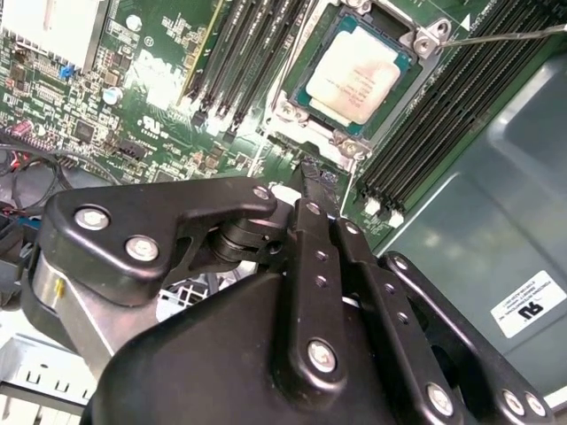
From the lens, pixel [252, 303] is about 7.6cm away.
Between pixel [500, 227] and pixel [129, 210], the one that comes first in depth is pixel [129, 210].
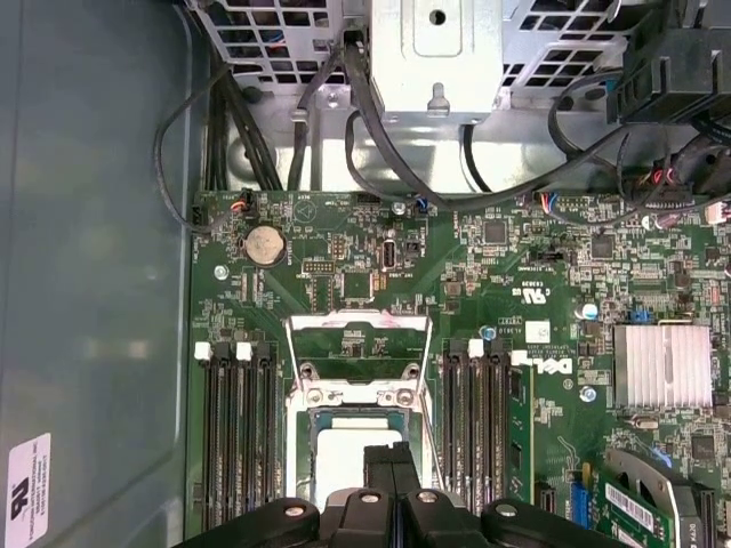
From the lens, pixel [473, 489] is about 23.3cm away.
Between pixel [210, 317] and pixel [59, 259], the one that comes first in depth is pixel [59, 259].
